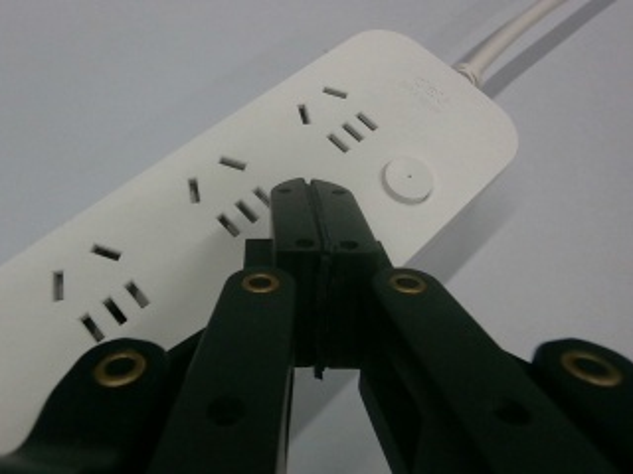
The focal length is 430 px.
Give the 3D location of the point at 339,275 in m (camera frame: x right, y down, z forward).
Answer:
(0.004, 0.007, 0.084)

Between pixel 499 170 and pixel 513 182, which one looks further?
pixel 513 182

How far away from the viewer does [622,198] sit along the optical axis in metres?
0.179

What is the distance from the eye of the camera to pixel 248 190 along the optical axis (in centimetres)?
11.9

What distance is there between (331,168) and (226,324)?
0.071 m

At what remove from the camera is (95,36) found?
17.6 cm

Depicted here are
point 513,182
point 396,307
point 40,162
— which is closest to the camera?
point 396,307

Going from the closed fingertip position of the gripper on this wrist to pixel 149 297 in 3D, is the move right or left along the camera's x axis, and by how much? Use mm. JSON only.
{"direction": "left", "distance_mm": 41}

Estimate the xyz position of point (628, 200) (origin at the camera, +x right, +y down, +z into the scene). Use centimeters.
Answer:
(12.1, -1.4, 17.9)

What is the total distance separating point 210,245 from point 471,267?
0.094 m

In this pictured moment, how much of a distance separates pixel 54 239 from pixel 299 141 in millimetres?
73

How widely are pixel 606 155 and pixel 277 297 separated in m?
0.175

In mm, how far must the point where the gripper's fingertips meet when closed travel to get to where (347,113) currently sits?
47

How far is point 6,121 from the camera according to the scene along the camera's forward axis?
0.152 metres

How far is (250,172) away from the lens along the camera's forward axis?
121mm

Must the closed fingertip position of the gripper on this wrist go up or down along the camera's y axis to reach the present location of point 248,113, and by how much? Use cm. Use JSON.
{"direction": "up", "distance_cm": 4.0}

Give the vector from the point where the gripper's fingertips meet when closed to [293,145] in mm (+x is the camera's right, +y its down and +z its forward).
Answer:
(-6, -29, 15)

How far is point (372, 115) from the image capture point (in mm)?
136

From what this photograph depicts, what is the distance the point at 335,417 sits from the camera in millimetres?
128

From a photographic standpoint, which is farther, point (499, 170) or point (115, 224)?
point (499, 170)

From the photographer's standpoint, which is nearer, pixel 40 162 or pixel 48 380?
pixel 48 380

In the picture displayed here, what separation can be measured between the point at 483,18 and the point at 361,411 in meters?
0.190

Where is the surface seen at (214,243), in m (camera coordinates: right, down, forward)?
(-0.027, 0.002, 0.111)

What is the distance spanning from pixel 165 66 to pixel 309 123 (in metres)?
0.083

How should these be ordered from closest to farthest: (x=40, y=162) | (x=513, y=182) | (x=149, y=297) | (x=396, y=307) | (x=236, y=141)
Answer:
(x=396, y=307) < (x=149, y=297) < (x=236, y=141) < (x=40, y=162) < (x=513, y=182)

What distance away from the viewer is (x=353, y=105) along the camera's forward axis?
0.447 ft

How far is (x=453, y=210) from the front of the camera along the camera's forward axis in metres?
0.126
